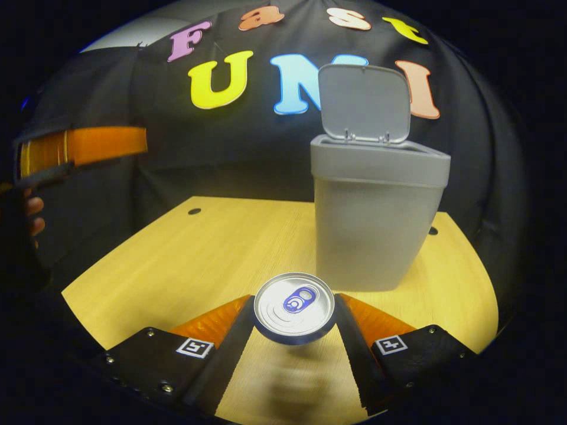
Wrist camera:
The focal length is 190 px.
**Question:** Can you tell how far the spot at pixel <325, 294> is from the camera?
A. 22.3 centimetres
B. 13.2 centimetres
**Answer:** B. 13.2 centimetres

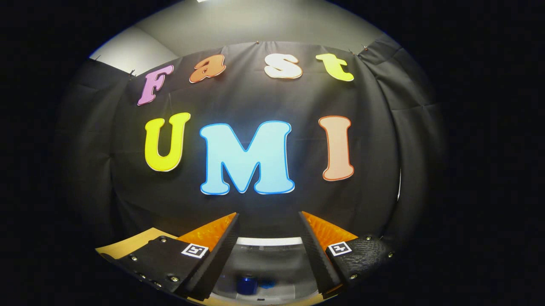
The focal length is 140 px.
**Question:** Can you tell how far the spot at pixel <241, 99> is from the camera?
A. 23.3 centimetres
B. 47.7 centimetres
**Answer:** B. 47.7 centimetres

